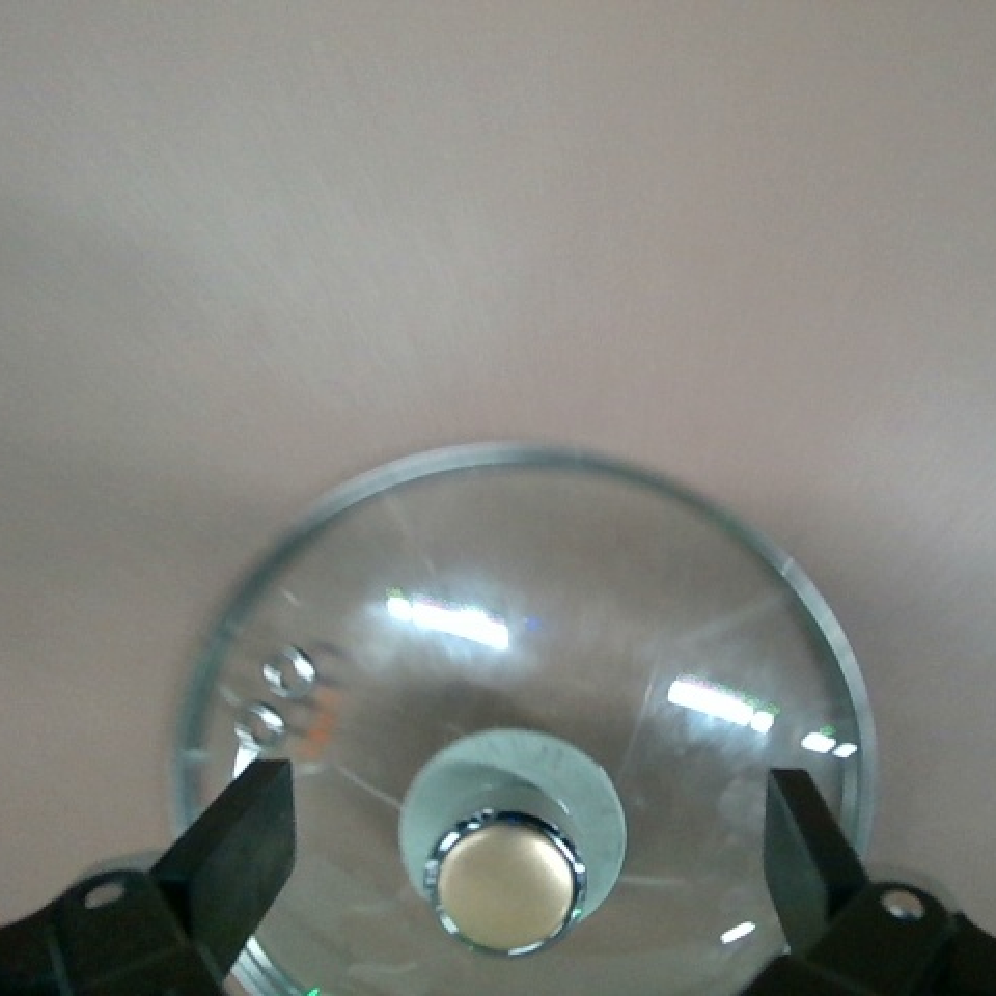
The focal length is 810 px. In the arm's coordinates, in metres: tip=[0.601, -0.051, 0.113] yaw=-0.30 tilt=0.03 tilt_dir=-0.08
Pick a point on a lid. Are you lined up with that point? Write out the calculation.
Lid: at (534, 602)
Spot straight below the gripper: (542, 661)
Offset right in the picture ~ -0.002 m
Offset up in the picture ~ 0.020 m
Picture right, in the arm's axes = (cos(yaw), sin(yaw)) = (cos(-0.30), sin(-0.30)) = (0.955, -0.296)
Picture up, in the arm's axes = (-sin(yaw), cos(yaw)) = (0.296, 0.955)
Move = offset right * picture right + offset up * picture up = -0.002 * (0.955, -0.296) + 0.020 * (0.296, 0.955) = (0.004, 0.020) m
Goal = tip + move = (0.601, -0.051) + (0.004, 0.020) = (0.605, -0.031) m
Distance to move = sqrt(0.004**2 + 0.020**2) = 0.02040 m
Lined up (within 0.02 m)? 0.02040 >= 0.02, so no
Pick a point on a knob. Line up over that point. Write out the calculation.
Knob: at (507, 882)
Spot straight below the gripper: (542, 661)
Offset right in the picture ~ -0.010 m
Offset up in the picture ~ -0.047 m
Picture right, in the arm's axes = (cos(yaw), sin(yaw)) = (cos(-0.30), sin(-0.30)) = (0.955, -0.296)
Picture up, in the arm's axes = (-sin(yaw), cos(yaw)) = (0.296, 0.955)
Move = offset right * picture right + offset up * picture up = -0.010 * (0.955, -0.296) + (-0.047) * (0.296, 0.955) = (-0.023, -0.042) m
Goal = tip + move = (0.601, -0.051) + (-0.023, -0.042) = (0.578, -0.093) m
Distance to move = sqrt((-0.023)**2 + (-0.042)**2) = 0.048 m
Already lined up (within 0.02 m)? 0.048 >= 0.02, so no
